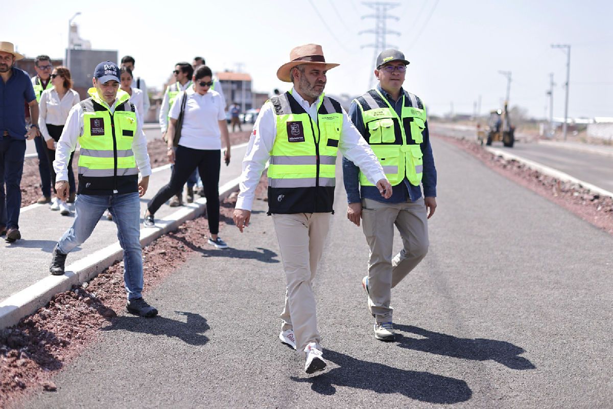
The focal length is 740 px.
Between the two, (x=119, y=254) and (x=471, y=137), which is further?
(x=471, y=137)

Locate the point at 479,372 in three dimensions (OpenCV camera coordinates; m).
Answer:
(1.10, 1.07, 4.68)

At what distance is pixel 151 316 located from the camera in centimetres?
573

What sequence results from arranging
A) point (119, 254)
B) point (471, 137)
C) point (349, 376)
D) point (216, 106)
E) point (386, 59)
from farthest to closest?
point (471, 137) → point (216, 106) → point (119, 254) → point (386, 59) → point (349, 376)

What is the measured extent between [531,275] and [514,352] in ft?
8.80

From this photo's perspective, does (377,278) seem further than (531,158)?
No

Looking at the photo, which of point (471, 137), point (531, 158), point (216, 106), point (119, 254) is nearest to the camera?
point (119, 254)

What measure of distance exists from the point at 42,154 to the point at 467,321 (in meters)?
6.82

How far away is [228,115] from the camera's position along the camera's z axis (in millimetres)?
58062

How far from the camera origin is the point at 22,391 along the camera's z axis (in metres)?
4.11

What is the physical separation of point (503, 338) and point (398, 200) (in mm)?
1275

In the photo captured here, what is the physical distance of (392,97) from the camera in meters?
5.56

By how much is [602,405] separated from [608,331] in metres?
1.59

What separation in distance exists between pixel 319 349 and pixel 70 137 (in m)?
2.73

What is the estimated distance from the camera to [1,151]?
791cm

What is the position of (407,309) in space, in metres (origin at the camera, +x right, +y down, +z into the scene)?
(0.86, 0.89, 6.24)

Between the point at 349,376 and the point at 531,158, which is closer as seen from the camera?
the point at 349,376

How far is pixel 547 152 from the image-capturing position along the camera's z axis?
42938mm

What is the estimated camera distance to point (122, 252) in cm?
736

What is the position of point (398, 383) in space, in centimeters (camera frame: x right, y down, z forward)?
(56, 109, 448)

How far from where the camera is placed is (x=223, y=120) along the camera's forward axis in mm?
9141

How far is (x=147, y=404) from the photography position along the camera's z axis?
13.3 feet

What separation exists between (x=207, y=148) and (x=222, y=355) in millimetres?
4177
